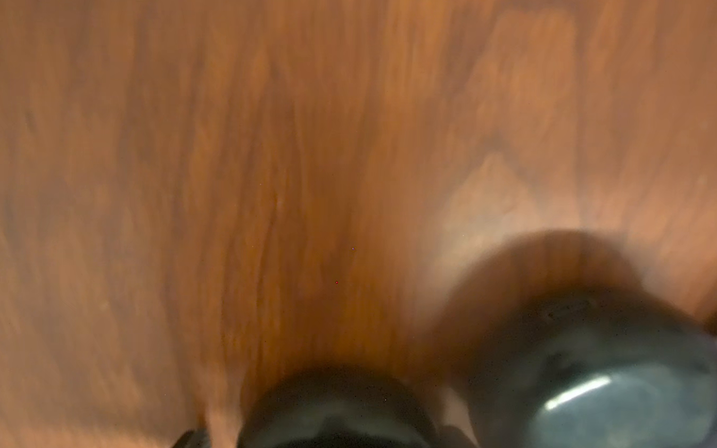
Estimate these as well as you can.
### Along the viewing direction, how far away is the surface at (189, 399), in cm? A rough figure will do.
9 centimetres

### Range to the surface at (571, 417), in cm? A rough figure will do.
7 centimetres

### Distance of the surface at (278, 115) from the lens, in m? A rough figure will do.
0.06 metres

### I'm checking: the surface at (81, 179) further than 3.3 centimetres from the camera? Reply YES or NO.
YES

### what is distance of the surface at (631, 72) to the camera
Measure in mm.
67 millimetres

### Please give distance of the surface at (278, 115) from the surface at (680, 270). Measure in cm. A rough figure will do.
9 centimetres

